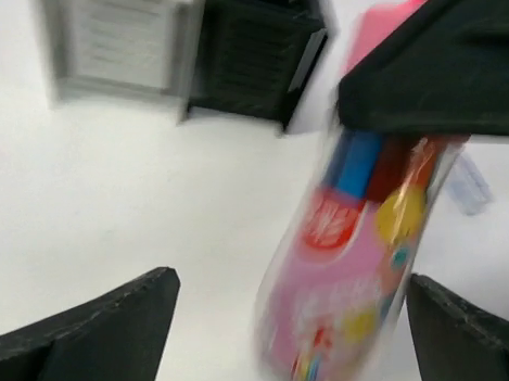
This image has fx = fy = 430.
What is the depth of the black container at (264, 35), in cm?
35.7
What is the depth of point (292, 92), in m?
0.413
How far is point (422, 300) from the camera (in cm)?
12.8
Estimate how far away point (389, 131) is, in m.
0.104
